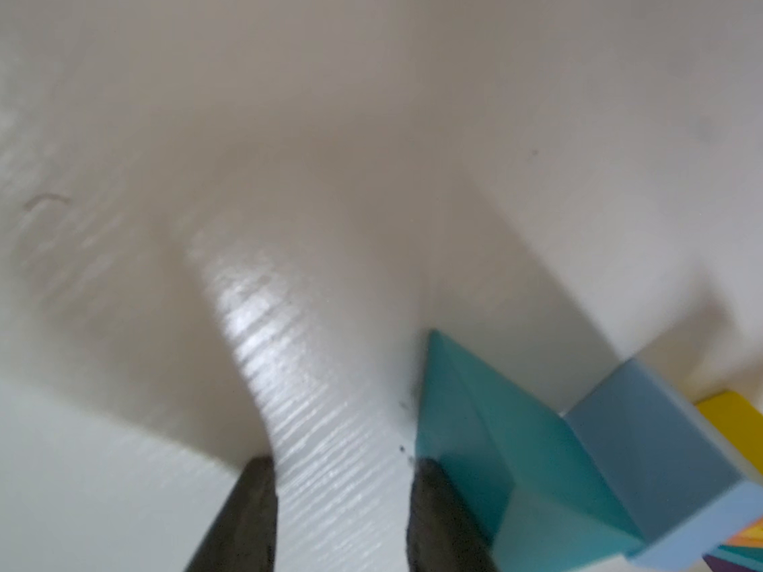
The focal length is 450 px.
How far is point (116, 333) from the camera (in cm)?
6.8
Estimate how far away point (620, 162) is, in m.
0.077
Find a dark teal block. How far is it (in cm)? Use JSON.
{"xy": [521, 470], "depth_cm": 7.4}
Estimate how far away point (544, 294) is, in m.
0.090
